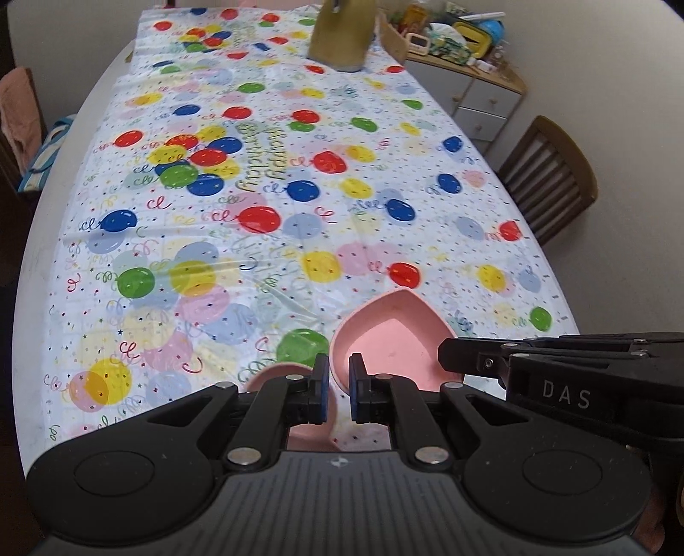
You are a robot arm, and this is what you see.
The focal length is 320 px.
Depth-wise, point [280, 261] exceeds point [487, 415] by 26.5 cm.
Comparing point [189, 166] with point [218, 306], the object at greater depth is point [189, 166].
From where the picture was taken, point [204, 128] is about 42.3 cm away.
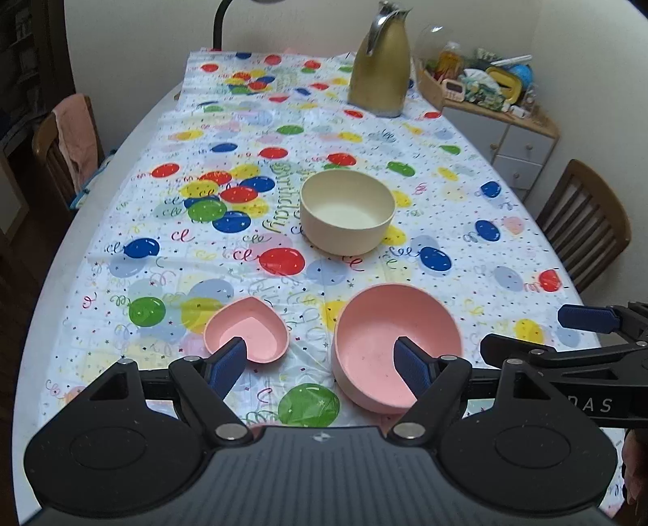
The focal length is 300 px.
Depth-wise, point [75, 170] exceeds point [310, 152] by 24.9 cm.
Comparing point [455, 325] with point [437, 172], the object at greater depth is point [437, 172].
From where the picture was taken, point [201, 93] is about 63.6 cm away.
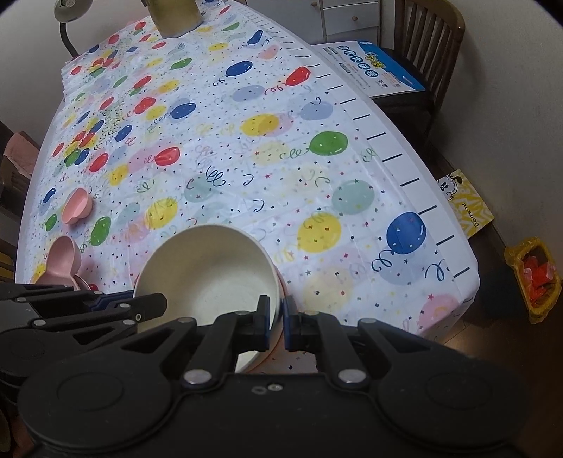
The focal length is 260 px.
Depth-wise, point [270, 62] exceeds point [359, 94] by 6.9 cm.
Comparing point [305, 369] with point [247, 112], the object at greater depth is point [247, 112].
From where the picture was taken, point [411, 247] is about 23.7 cm away.
